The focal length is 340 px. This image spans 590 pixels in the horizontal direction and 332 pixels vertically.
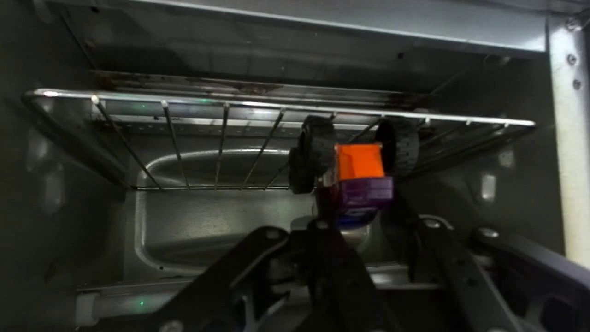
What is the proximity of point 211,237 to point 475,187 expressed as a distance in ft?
0.77

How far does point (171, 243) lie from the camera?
31.9cm

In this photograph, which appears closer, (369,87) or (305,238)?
(305,238)

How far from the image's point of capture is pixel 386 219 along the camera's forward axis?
0.15 metres

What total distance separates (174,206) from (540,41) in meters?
0.31

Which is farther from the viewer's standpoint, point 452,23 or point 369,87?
point 369,87

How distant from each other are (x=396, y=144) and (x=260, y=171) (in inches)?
7.16

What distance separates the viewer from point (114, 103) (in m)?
0.21

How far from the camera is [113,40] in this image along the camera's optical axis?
0.629 ft

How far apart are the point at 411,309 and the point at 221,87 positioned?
0.19 meters

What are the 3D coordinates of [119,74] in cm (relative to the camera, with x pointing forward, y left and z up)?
(21.4, 11.2, 5.9)

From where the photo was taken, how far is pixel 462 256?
10.0 cm

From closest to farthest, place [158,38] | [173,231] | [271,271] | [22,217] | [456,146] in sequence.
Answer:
[271,271]
[22,217]
[158,38]
[456,146]
[173,231]

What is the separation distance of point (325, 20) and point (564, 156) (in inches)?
5.79

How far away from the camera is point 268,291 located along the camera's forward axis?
118mm

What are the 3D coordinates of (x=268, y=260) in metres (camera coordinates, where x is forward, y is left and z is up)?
(0.104, 0.009, -0.029)

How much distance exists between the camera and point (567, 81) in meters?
0.19

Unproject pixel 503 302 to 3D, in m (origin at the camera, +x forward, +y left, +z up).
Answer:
(0.078, -0.048, -0.031)

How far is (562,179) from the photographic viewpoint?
0.593ft

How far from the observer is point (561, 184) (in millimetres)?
181

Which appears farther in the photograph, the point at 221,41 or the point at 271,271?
the point at 221,41

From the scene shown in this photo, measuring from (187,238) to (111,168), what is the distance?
0.11 meters

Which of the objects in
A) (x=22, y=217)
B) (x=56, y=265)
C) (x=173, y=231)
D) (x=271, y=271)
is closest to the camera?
(x=271, y=271)
